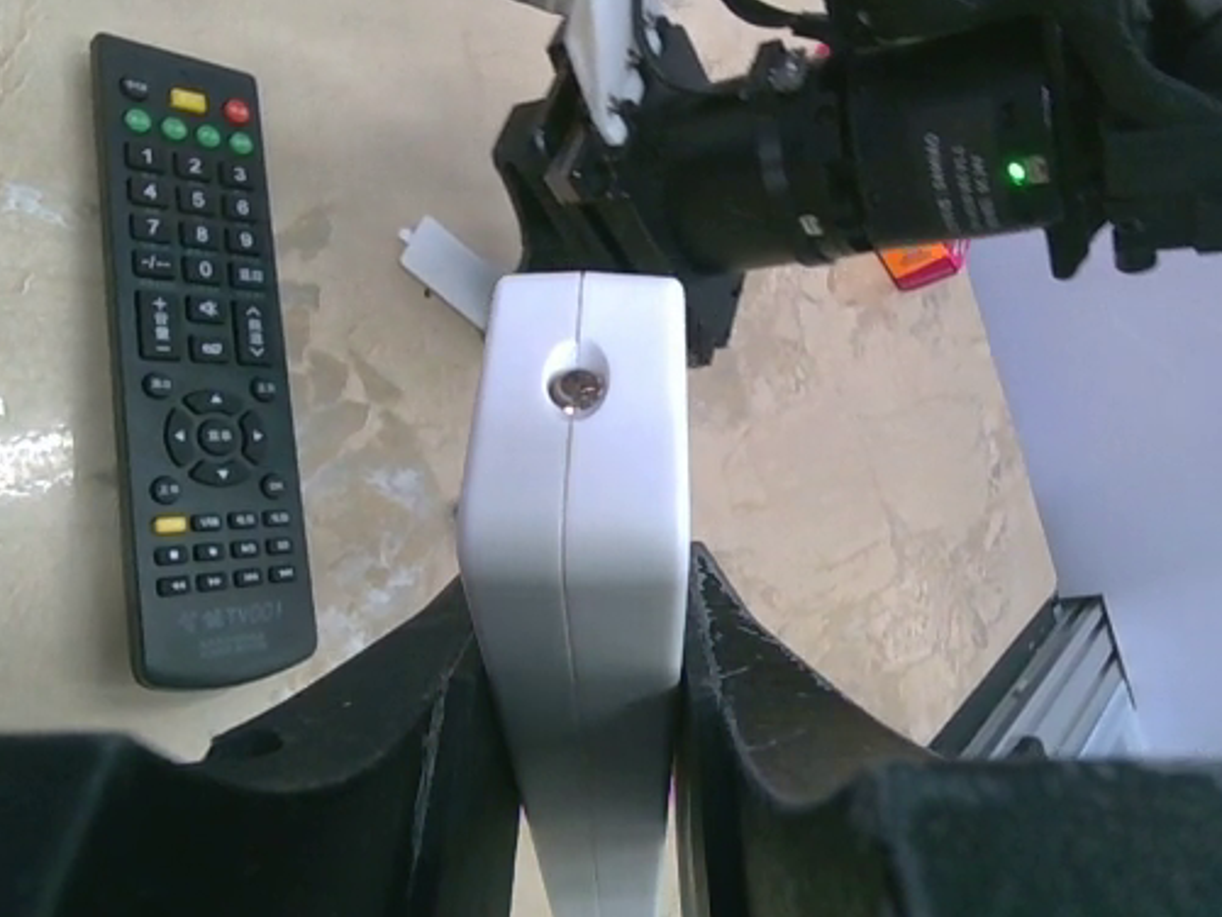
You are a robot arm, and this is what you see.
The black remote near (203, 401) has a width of 4 centimeters.
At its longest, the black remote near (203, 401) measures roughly 18 centimeters.
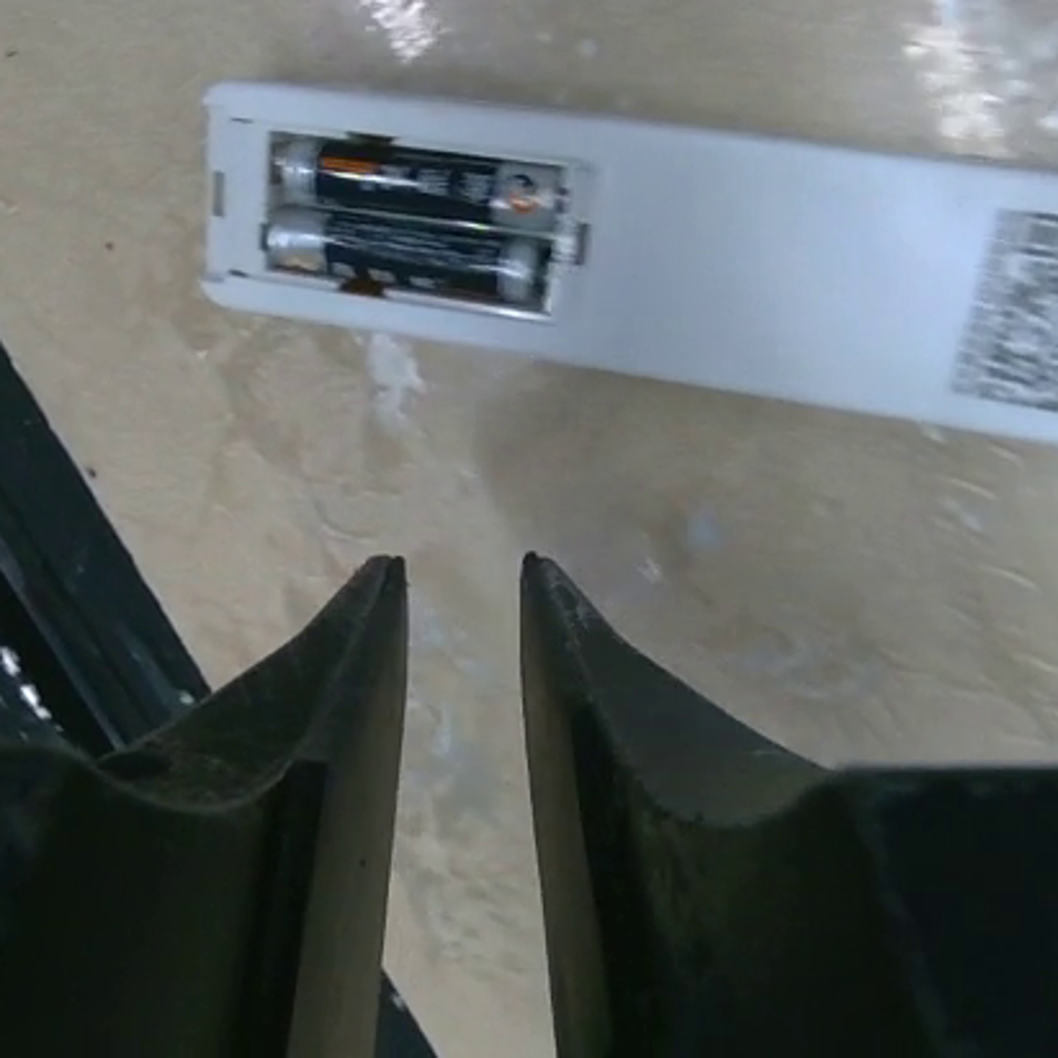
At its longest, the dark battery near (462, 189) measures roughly 4 centimeters.
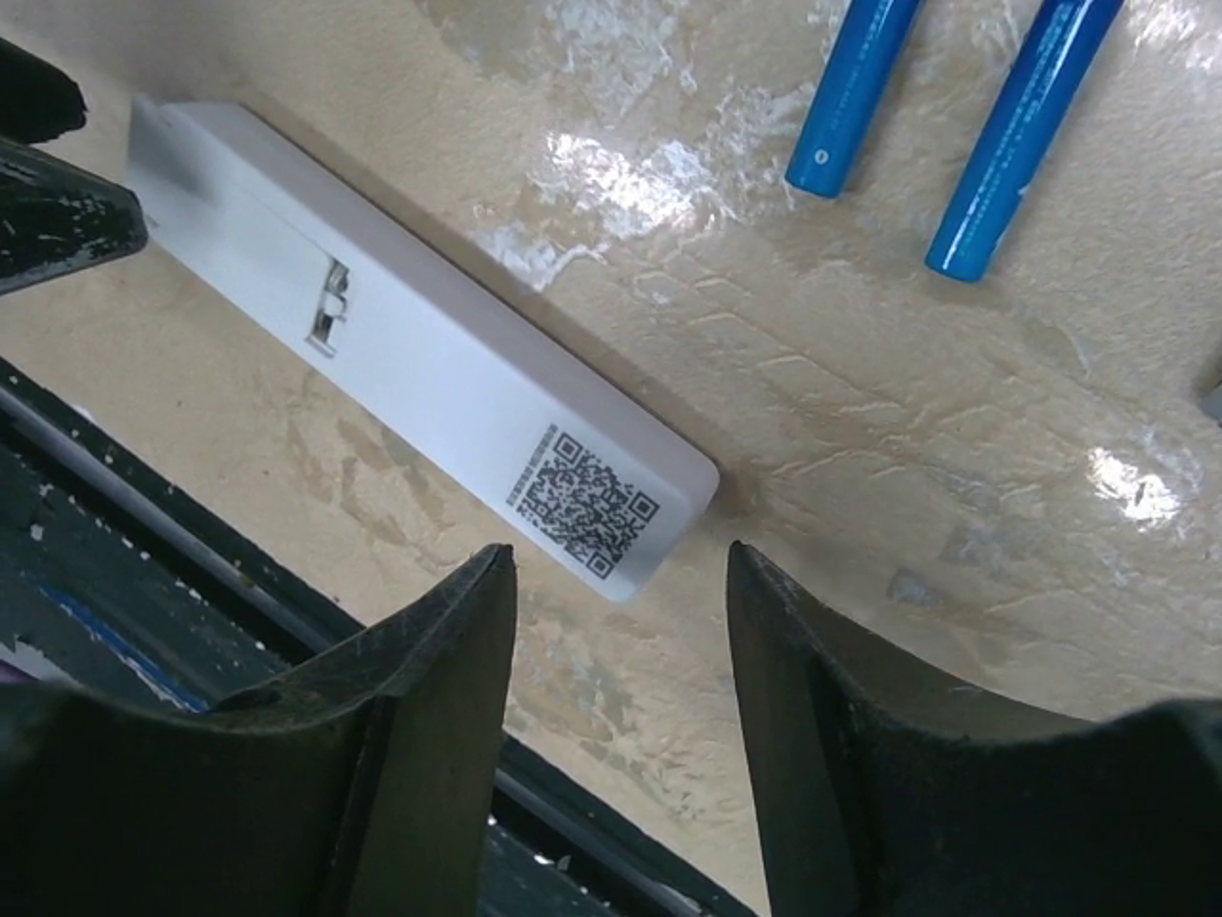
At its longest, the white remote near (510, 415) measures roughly 15 centimeters.
